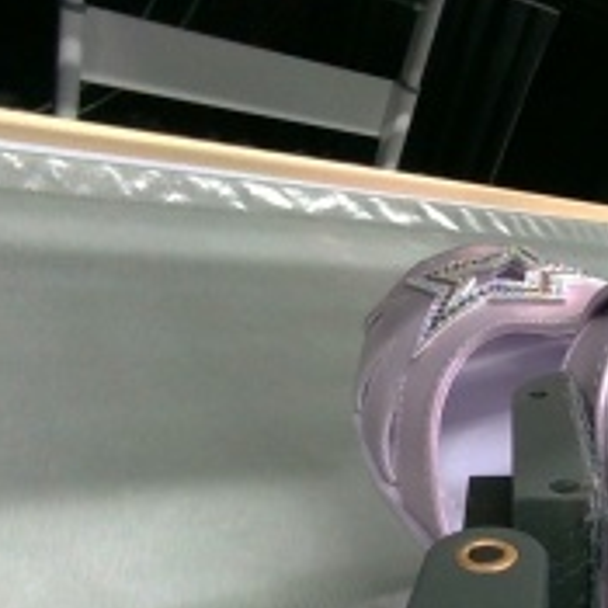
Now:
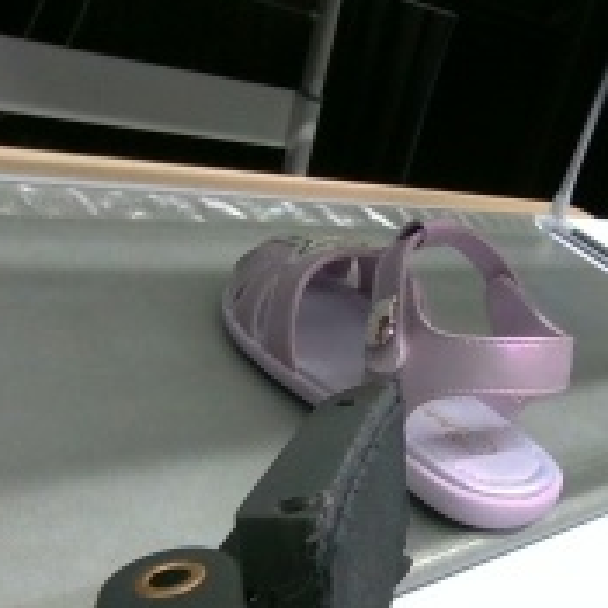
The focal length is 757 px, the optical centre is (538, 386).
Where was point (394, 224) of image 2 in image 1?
[458, 227]
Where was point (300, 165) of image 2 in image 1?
[391, 156]
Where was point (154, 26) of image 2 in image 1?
[264, 11]
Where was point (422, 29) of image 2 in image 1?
[524, 26]
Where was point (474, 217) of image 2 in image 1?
[545, 222]
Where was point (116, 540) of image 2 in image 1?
[49, 583]
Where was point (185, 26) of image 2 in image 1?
[294, 12]
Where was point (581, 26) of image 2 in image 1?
out of view
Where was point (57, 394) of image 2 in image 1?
[30, 394]
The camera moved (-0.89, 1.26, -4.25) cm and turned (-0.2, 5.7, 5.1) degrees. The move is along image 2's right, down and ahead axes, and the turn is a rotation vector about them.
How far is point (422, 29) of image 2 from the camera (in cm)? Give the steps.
In image 1: (524, 26)
Lens distortion: small
Corrected for the turn = (524, 26) rotated by (0.2, -5.7, -5.1) degrees = (416, 26)
Parallax in x = 416 - 422 = -6 px, too small to triangulate
Depth ≈ 182.7 cm
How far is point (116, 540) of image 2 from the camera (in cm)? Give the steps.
In image 1: (49, 583)
Lens distortion: too large to triangulate
Depth ≈ 19.5 cm
